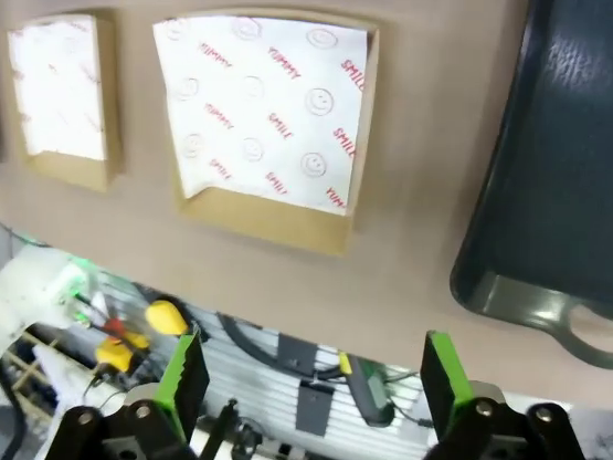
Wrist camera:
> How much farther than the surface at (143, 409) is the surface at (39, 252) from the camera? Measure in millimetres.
519 mm more distance.
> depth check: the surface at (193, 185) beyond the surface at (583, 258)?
yep
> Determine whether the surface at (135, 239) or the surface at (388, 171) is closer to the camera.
the surface at (388, 171)
